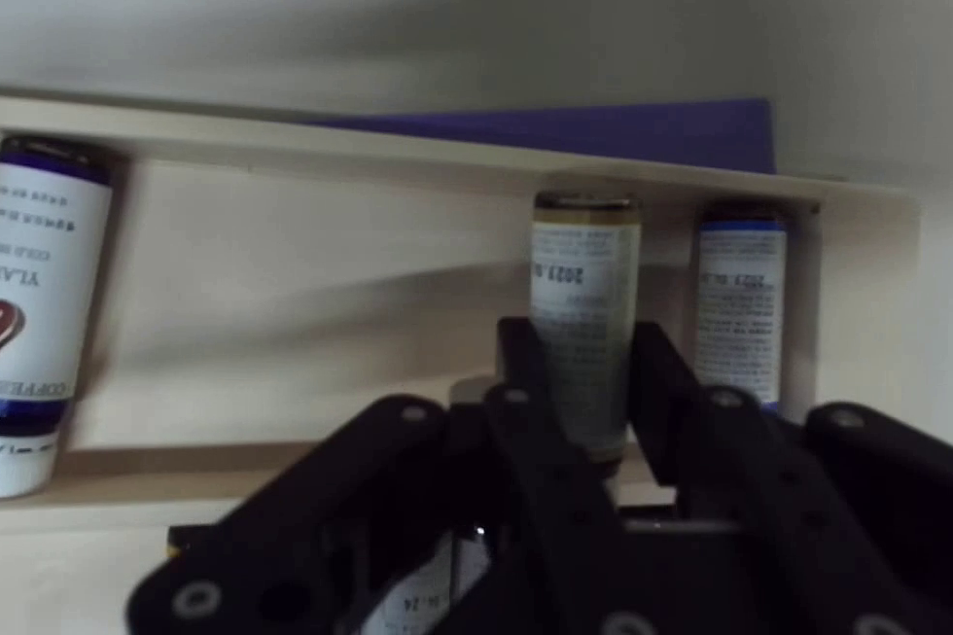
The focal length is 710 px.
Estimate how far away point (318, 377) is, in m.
0.20
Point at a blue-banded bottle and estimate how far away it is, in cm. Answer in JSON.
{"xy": [739, 313], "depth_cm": 19.6}
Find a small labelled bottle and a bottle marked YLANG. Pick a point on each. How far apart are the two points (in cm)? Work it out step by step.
Small labelled bottle: at (586, 270), depth ≈ 15.2 cm
Bottle marked YLANG: at (26, 276), depth ≈ 15.6 cm
Difference in the image plane ≈ 12.2 cm
Depth difference = 15.6 - 15.2 = 0.4 cm
Total distance = √(difference in the image plane² + depth difference²) = √(12.2² + 0.4²) = 12.2 cm
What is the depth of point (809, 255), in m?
0.21
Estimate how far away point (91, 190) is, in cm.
16.3
